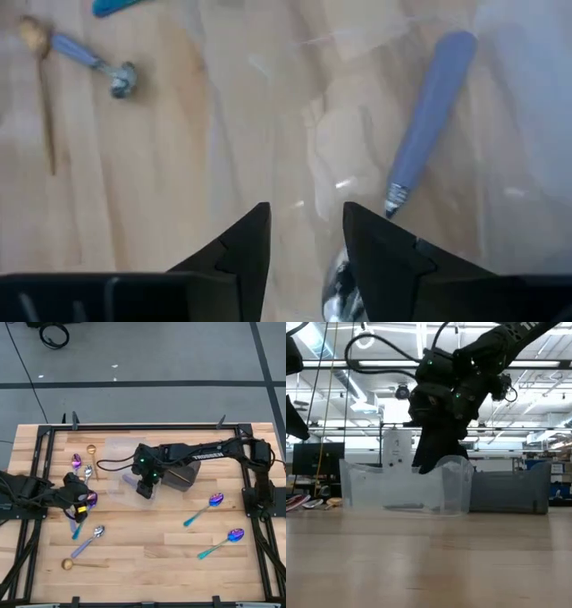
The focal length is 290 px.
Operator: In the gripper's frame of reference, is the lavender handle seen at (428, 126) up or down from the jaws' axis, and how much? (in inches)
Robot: 0.8in up
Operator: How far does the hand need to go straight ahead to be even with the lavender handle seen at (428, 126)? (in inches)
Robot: 2.0in
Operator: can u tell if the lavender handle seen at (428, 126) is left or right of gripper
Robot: right
